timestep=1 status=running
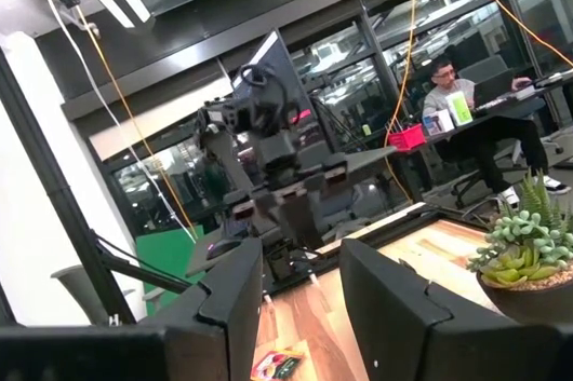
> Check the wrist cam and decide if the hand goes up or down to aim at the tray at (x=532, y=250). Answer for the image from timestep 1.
down
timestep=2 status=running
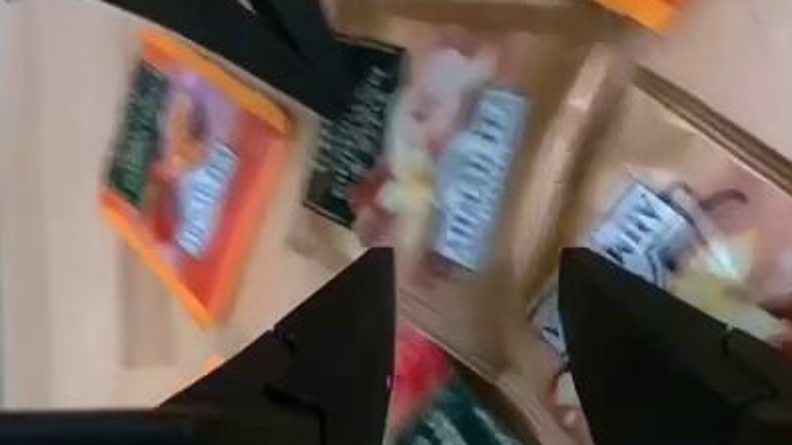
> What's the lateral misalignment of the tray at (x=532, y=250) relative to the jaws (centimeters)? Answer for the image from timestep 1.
right: 23.8
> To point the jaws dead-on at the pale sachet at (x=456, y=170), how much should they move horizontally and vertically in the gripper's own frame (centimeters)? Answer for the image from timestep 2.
left: 0.5, up: 0.6
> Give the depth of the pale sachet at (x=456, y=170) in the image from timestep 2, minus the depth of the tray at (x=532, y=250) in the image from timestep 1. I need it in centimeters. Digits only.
-20.3
